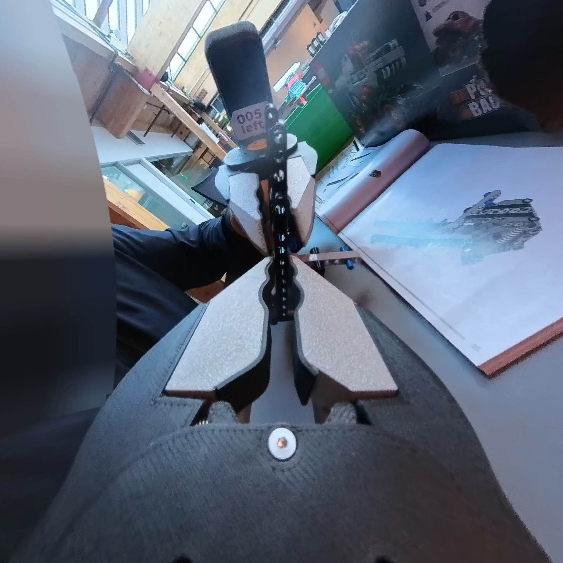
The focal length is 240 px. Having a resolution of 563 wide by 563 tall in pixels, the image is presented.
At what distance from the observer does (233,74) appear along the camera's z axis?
7.70 inches

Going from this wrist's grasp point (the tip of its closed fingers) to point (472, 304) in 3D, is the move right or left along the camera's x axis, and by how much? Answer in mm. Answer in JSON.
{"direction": "right", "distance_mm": 103}

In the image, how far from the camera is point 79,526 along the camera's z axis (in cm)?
3.9

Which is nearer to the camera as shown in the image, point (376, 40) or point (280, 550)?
point (280, 550)

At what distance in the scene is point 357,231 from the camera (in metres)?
0.25

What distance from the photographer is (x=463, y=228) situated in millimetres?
159

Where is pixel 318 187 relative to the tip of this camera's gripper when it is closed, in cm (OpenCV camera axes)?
(6.7, -15.7, 27.8)

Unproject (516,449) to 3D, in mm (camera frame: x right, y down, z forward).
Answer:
(87, 62, 87)

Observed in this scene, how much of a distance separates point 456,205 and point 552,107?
7.1 cm

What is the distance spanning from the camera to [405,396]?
6.3 centimetres

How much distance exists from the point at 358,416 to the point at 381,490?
17 mm

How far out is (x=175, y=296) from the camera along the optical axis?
1.373 feet

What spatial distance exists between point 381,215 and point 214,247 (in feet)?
0.97

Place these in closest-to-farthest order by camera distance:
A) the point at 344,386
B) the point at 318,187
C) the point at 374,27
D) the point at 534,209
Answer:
the point at 344,386 < the point at 534,209 < the point at 374,27 < the point at 318,187

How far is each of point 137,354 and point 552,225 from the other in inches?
16.27

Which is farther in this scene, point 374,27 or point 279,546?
point 374,27

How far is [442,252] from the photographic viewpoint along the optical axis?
0.16 metres

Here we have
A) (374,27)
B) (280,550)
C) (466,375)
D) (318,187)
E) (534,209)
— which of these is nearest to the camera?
(280,550)

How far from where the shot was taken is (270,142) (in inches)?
4.46

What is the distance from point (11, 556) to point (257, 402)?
0.21 meters

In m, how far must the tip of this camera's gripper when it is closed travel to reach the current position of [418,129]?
0.23

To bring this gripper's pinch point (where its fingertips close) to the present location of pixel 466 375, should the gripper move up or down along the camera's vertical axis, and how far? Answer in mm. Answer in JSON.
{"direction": "down", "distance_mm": 58}

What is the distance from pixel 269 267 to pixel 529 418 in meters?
0.12

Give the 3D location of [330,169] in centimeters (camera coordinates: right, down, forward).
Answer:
(9.2, -20.8, 43.9)

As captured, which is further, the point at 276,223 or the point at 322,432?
the point at 276,223

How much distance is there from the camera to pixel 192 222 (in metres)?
4.71

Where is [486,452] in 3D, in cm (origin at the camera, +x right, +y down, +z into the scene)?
(8.0, 6.7, 9.2)
